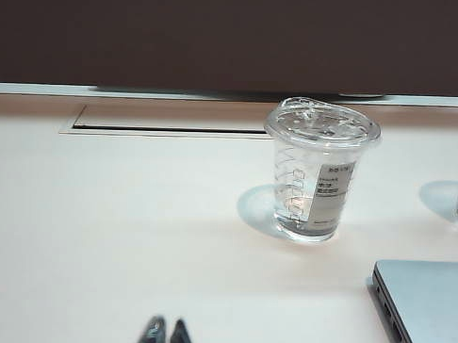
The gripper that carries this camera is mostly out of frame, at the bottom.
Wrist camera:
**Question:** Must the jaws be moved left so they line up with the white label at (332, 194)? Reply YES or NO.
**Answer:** NO

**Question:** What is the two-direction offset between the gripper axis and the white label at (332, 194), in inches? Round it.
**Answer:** 4 right, then 5 down

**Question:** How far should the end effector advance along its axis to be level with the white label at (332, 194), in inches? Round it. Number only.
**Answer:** 10

